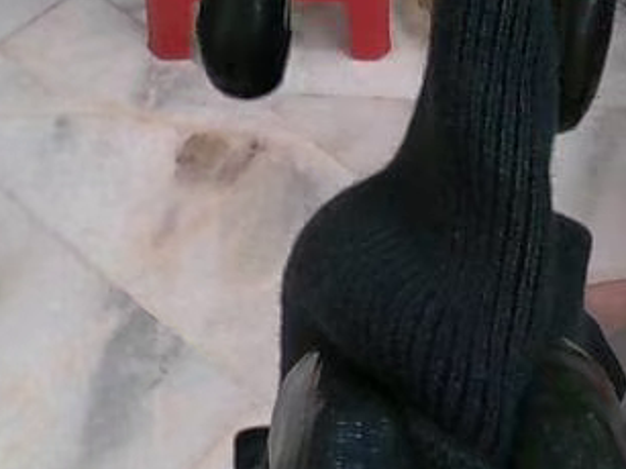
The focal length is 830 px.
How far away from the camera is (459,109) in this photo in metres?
0.075

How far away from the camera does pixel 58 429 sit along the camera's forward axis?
2.883ft

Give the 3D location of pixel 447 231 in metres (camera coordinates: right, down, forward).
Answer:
(0.012, 0.000, 0.074)

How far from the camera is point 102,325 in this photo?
94.7 cm

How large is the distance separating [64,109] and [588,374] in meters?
1.126

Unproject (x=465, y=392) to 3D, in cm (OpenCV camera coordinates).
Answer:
(1.3, 1.3, 6.7)

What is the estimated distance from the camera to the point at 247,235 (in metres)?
1.022

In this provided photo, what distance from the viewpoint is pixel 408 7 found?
1.266 metres

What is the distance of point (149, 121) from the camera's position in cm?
111.9

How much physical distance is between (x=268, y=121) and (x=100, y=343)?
0.379 meters

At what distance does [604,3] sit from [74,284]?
2.974ft

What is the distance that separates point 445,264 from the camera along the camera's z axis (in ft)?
0.240

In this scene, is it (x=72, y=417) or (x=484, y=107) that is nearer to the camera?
(x=484, y=107)

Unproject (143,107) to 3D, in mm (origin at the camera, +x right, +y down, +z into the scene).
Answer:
(-223, -166, 1134)

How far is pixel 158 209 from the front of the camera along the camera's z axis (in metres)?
1.041

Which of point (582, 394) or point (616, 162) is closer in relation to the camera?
point (582, 394)

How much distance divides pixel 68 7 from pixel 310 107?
38.3 cm

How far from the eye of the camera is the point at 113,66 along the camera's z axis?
1171 mm

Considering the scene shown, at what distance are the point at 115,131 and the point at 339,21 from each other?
370 mm

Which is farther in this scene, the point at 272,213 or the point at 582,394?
the point at 272,213

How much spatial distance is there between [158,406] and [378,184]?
0.845 meters
